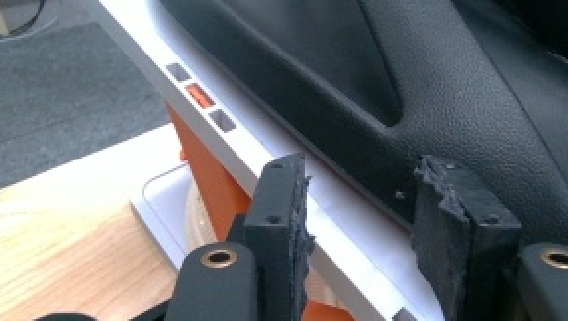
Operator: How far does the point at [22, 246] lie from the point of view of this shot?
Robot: approximately 28.0 centimetres
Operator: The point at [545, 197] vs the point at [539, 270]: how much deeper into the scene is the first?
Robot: approximately 2.3 centimetres
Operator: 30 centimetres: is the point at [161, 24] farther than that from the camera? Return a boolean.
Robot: false
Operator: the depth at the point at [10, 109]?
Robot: approximately 118.3 centimetres
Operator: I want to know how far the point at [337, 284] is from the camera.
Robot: approximately 11.3 centimetres
